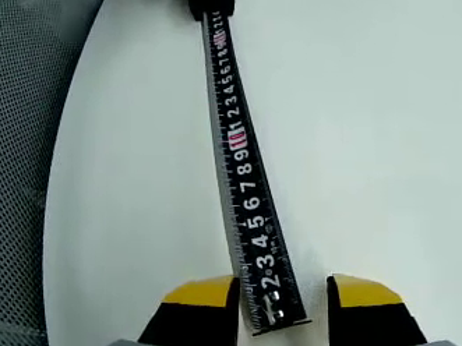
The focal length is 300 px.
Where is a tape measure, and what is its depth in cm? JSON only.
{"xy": [260, 257], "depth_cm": 12.7}
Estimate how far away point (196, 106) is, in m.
0.192
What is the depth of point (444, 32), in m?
0.242
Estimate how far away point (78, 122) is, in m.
0.188
